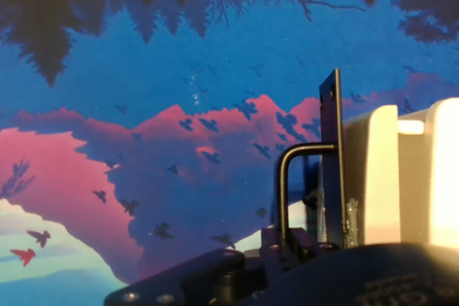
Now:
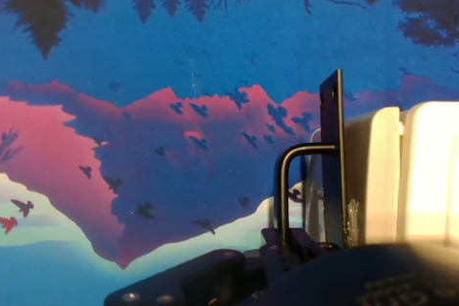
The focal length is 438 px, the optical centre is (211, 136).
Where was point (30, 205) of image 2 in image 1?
[47, 235]
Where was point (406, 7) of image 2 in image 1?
[404, 6]
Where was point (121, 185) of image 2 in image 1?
[137, 206]
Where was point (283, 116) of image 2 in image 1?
[293, 123]
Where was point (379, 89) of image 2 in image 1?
[386, 89]
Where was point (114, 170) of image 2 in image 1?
[128, 192]
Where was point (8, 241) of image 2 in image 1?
[27, 273]
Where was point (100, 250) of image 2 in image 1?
[121, 274]
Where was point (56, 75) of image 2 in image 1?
[63, 102]
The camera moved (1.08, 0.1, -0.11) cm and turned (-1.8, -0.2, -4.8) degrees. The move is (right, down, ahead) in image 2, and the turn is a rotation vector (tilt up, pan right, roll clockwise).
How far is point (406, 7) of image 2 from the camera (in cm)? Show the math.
Match in image 1: (404, 6)
Lens distortion: small
Corrected for the turn = (404, 6) rotated by (1.8, 0.2, 4.8) degrees = (419, 8)
Parallax in x = 419 − 406 = 13 px
Pixels from centre = 419 − 211 = 208 px
Depth = (focal length × move right − pixels from centre × move ahead) / parallax = (438 × 1.08 − 208 × (-0.11)) / 13 = (473.04 − (-22.88)) / 13 = 495.92 / 13 = 38.1 cm
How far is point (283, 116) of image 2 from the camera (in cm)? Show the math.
Match in image 1: (293, 123)
Lens distortion: small
Corrected for the turn = (293, 123) rotated by (1.8, 0.2, 4.8) degrees = (296, 116)
Parallax in x = 296 − 283 = 13 px
Pixels from centre = 296 − 211 = 85 px
Depth = (focal length × move right − pixels from centre × move ahead) / parallax = (438 × 1.08 − 85 × (-0.11)) / 13 = (473.04 − (-9.35)) / 13 = 482.39 / 13 = 37.1 cm
